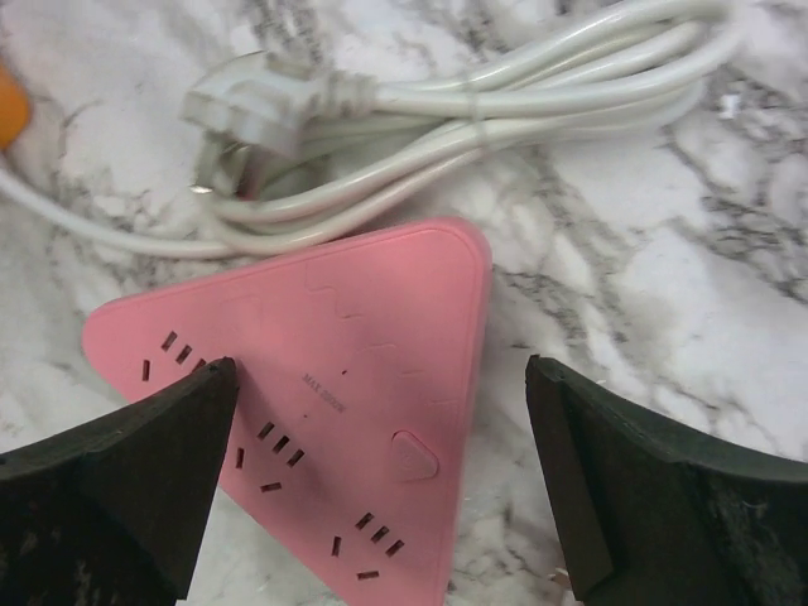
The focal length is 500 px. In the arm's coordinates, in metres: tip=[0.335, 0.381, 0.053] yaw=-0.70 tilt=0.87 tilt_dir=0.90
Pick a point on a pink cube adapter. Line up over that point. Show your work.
Pink cube adapter: at (351, 335)
Going straight down, the gripper lands at: (388, 371)
Offset right in the picture ≈ -0.010 m
Offset up in the picture ≈ 0.011 m
Picture right, in the arm's axes = (cos(yaw), sin(yaw)) = (cos(-0.70), sin(-0.70)) = (0.765, -0.644)
Picture up, in the arm's axes = (-sin(yaw), cos(yaw)) = (0.644, 0.765)
Move = offset right · picture right + offset up · picture up = -0.010 · (0.765, -0.644) + 0.011 · (0.644, 0.765) = (-0.001, 0.015) m
New position = tip + move = (0.335, 0.381) + (-0.001, 0.015) = (0.334, 0.396) m
Length of the move = √((-0.001)² + 0.015²) = 0.015 m
Lined up to begin with (within 0.02 m)? 0.015 < 0.02, so yes
